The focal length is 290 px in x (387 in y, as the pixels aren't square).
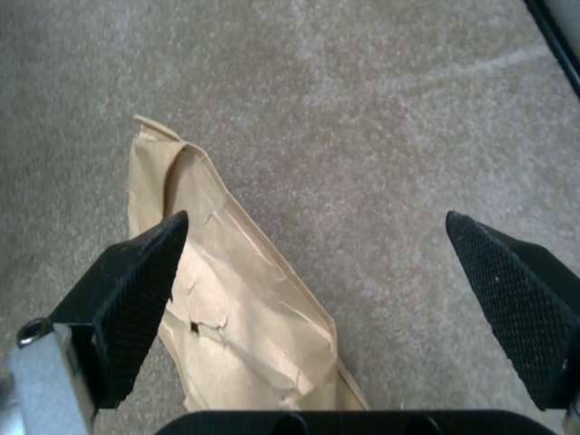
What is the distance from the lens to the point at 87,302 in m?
0.071

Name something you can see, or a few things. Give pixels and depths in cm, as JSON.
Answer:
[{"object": "tan bag", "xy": [242, 302], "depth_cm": 17.5}]

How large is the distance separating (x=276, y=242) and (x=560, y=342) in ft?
0.607

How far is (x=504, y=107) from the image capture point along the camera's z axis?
0.300 meters

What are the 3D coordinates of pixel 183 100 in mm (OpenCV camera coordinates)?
(-96, -79, 266)

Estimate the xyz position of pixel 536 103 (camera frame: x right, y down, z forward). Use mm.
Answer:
(260, -89, 306)

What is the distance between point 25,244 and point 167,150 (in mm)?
143

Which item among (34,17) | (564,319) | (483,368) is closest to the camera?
(564,319)

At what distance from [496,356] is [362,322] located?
111 millimetres

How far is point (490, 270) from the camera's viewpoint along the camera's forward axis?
0.093 meters

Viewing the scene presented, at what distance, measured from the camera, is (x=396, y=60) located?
302 millimetres

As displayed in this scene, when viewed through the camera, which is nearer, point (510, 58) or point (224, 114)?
point (224, 114)

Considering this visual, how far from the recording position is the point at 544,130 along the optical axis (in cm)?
29.8

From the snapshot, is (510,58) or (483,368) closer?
(483,368)

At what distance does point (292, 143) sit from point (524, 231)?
0.722 feet

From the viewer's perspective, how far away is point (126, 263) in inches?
3.24

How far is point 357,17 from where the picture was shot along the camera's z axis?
0.313m

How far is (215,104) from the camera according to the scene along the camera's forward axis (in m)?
0.267
